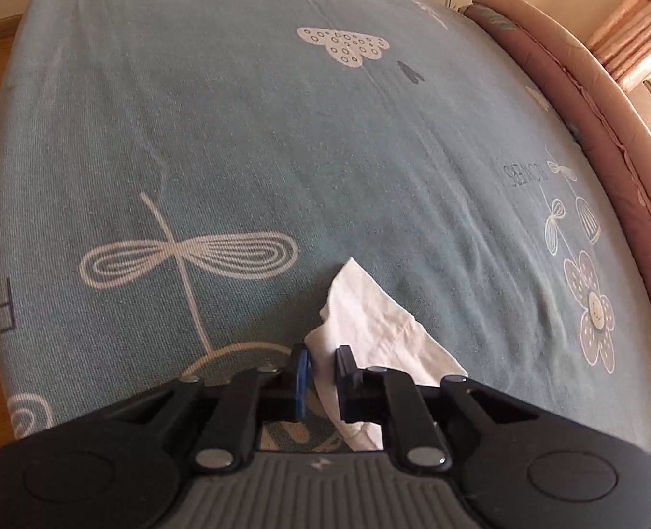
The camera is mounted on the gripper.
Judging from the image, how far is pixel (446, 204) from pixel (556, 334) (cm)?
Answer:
I get 17.5 centimetres.
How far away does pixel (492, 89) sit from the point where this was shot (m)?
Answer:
Roughly 0.495 metres from the viewpoint.
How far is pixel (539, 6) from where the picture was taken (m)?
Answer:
Approximately 1.427 metres.
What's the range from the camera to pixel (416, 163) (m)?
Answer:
That's 0.292 metres.
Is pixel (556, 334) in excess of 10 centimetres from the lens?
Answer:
Yes
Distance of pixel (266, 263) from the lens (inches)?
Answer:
Roughly 7.6 inches from the viewpoint.
